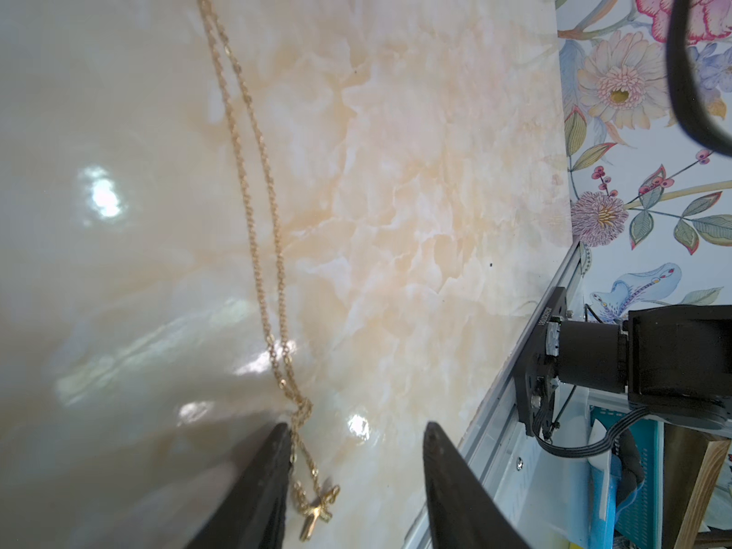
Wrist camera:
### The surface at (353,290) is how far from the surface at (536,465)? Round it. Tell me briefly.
Looks like 33 centimeters.

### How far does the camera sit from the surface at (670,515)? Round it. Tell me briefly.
Around 65 centimeters.

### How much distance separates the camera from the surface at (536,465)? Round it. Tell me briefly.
Depth: 33 centimeters.

